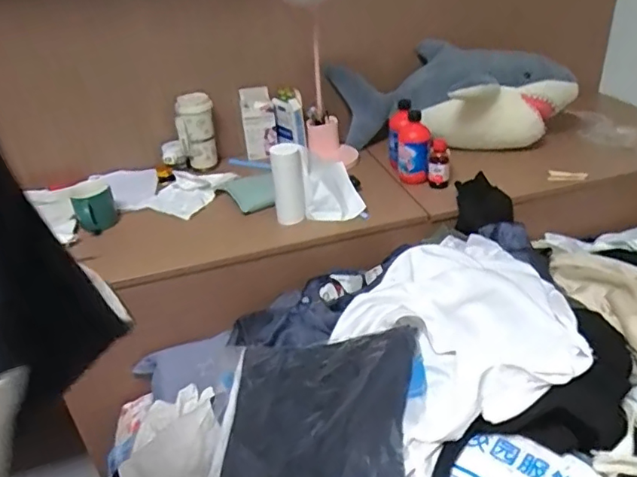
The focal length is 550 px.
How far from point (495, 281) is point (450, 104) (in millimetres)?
551

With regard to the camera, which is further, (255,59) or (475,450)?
(255,59)

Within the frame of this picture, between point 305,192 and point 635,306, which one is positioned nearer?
point 635,306

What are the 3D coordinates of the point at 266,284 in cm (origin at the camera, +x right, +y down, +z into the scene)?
(-10.3, 9.3, 109.4)

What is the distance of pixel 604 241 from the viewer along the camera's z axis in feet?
3.978

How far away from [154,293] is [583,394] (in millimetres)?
739

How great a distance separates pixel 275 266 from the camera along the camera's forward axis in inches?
42.52

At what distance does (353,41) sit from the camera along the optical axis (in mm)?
1443

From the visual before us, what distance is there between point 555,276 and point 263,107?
0.787m

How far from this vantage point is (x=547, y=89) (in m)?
1.290

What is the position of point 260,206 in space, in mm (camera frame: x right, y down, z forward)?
(-127, -70, 1190)

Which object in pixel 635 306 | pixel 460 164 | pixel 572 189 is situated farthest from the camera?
pixel 460 164

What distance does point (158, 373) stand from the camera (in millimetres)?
1085

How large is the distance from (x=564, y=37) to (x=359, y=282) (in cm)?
118.3

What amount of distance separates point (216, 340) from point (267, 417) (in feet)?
1.228

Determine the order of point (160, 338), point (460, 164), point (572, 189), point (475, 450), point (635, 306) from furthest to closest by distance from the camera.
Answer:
point (460, 164), point (572, 189), point (160, 338), point (635, 306), point (475, 450)

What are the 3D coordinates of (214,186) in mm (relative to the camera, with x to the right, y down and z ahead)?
(-236, -118, 1244)

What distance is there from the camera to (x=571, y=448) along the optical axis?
0.649 m

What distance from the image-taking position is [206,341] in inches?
42.78

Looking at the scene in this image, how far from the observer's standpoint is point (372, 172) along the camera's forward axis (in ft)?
4.452

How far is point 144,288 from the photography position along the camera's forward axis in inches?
40.35

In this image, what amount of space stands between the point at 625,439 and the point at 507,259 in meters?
0.402

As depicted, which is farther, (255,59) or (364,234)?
(255,59)
